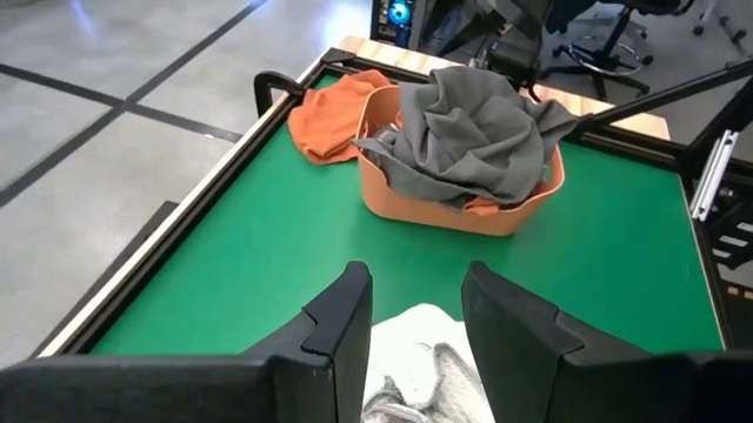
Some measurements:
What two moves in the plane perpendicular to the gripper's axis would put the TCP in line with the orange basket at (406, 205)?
Right: 2.5 cm; down: 11.4 cm.

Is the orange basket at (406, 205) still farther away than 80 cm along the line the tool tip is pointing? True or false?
False.

